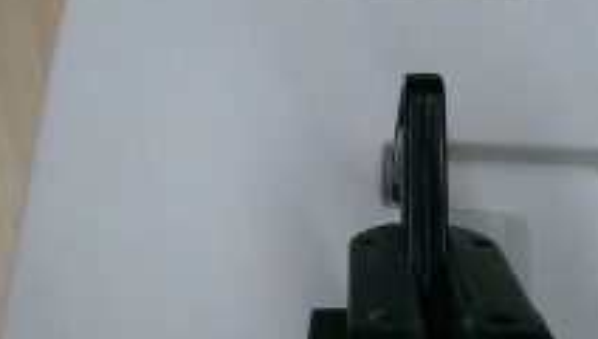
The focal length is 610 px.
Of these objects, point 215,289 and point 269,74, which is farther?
point 269,74

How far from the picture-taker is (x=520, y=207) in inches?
5.53

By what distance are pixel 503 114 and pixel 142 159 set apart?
0.280ft

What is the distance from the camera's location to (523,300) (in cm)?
7.9

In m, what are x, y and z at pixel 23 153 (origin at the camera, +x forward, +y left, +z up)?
(0.277, 0.118, 0.006)

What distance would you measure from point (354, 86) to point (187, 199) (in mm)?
48

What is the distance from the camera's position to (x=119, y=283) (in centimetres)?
12.5

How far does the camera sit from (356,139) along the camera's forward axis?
0.469 feet

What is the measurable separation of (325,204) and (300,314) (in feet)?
0.08

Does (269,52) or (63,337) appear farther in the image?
(269,52)

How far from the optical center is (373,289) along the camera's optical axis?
84 mm

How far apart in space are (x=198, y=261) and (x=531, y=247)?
75mm

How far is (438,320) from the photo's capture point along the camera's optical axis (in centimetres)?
9.0

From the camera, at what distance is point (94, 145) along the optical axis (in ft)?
0.46

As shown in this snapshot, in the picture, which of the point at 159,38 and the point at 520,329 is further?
the point at 159,38

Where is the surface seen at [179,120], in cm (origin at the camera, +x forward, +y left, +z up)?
(14.4, 2.7, 1.1)

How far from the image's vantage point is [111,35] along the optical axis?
0.16 metres
